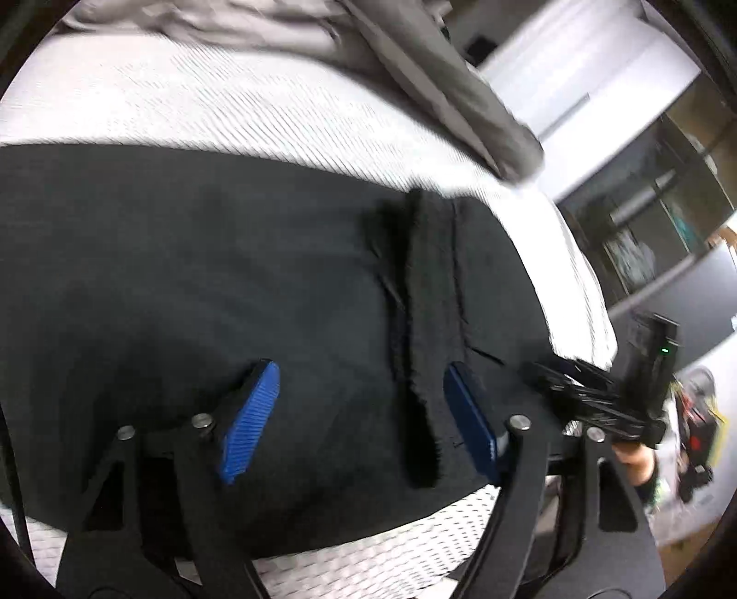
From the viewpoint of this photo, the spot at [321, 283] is 200 mm away.
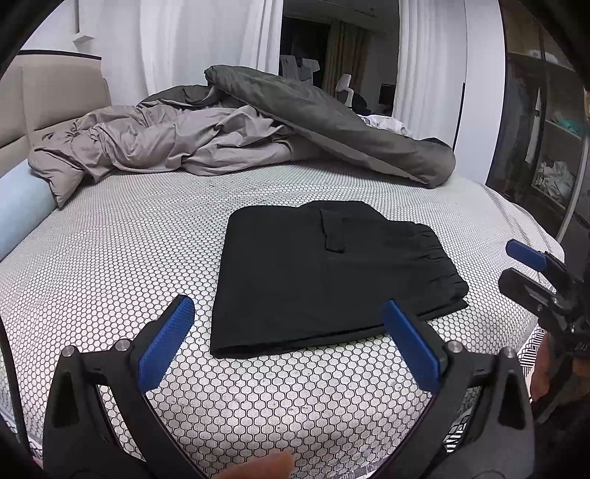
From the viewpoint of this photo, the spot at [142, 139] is 707 mm away.
